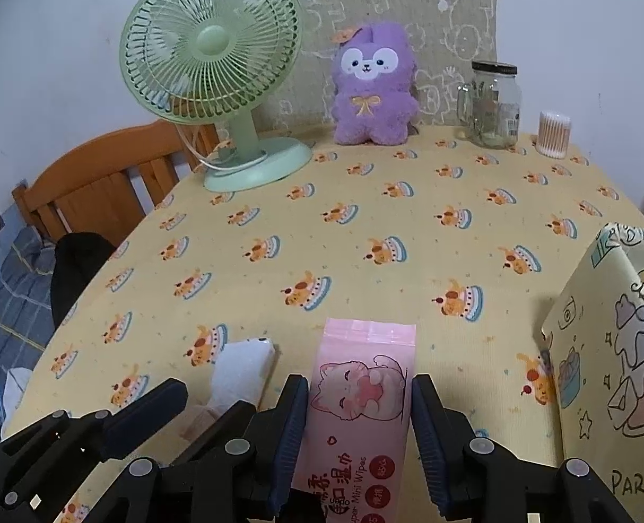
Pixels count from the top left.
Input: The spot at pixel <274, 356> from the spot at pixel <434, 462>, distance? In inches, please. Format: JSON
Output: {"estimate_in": 6.0}
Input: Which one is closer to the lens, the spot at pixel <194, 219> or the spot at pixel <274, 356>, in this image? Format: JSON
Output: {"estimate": "spot at pixel <274, 356>"}
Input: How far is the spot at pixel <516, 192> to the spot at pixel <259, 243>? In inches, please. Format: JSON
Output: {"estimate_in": 11.6}
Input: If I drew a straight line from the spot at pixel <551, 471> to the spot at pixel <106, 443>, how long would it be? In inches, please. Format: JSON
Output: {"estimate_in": 6.1}
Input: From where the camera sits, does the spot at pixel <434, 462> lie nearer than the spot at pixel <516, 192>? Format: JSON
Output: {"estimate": true}
